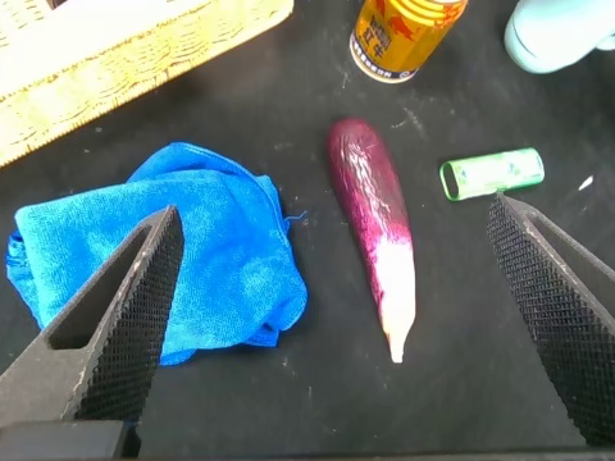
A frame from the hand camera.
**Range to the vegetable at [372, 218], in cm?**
approx. 27.9 centimetres

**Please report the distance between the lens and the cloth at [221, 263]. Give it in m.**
approx. 0.244 metres

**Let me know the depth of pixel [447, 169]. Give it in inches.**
approx. 13.0 inches

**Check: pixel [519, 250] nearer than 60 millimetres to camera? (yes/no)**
no

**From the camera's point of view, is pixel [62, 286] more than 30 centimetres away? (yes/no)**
no

